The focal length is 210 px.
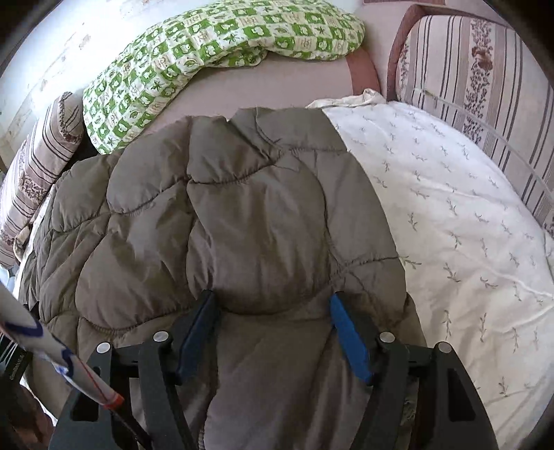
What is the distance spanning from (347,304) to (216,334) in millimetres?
69

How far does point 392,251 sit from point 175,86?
487 mm

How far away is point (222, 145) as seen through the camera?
0.500ft

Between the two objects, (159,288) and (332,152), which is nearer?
(159,288)

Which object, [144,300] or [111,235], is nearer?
[144,300]

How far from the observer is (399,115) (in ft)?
1.133

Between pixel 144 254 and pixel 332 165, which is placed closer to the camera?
pixel 144 254

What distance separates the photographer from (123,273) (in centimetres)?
10.6

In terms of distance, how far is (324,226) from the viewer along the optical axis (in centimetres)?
12.2

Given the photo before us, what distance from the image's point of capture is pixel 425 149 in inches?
10.67

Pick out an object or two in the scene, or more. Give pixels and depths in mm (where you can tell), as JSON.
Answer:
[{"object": "striped cushioned headboard", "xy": [485, 69]}, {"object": "white sprigged quilt", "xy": [450, 208], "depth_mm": 196}]

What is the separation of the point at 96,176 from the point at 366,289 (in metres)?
0.264

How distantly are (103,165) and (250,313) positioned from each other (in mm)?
223

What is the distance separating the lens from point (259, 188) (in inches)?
5.37

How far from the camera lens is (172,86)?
1.069 ft

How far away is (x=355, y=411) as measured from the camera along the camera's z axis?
7.0 centimetres

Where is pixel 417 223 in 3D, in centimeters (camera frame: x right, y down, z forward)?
(15.6, -1.7, 19.4)

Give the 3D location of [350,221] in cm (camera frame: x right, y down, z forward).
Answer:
(4.5, -1.0, 11.7)
